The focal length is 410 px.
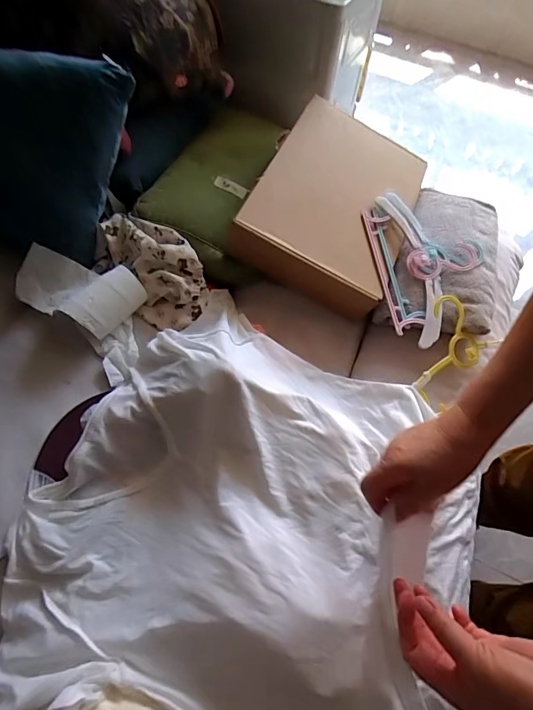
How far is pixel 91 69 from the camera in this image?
592 millimetres

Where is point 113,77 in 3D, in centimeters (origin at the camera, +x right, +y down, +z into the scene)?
(-22.4, -40.7, 59.3)

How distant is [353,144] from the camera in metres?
0.73

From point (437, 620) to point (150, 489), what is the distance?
1.141ft

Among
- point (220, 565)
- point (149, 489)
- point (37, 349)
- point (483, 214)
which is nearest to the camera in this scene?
point (220, 565)

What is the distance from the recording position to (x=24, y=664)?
448mm

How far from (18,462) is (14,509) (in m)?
0.06

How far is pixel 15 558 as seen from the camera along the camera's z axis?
1.593 ft

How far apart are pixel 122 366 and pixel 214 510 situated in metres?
0.25

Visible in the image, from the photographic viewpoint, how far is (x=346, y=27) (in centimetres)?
79.1

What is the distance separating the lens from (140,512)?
0.52 metres

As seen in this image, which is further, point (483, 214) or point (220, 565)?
point (483, 214)

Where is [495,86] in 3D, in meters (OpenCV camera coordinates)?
(1.147, -1.343, 1.977)

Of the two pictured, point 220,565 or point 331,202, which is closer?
point 220,565

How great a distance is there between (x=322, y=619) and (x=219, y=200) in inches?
25.74

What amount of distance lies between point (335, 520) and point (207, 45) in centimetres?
84.2

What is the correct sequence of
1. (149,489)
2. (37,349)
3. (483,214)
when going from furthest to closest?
(483,214) > (37,349) > (149,489)

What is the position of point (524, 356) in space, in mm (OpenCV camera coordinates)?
(216, 1, 337)

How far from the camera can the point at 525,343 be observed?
0.34 m

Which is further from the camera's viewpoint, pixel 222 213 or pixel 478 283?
pixel 222 213

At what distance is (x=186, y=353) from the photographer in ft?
1.79

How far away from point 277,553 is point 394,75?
2.25 m

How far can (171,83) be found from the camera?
28.35 inches
